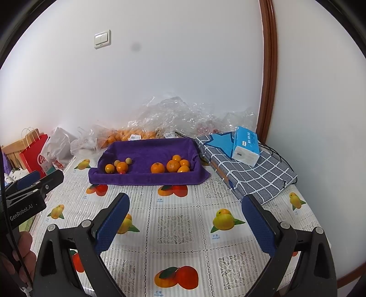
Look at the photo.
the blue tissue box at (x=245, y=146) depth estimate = 42.5 cm
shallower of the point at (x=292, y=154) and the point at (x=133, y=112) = the point at (x=292, y=154)
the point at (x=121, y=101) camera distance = 59.7 cm
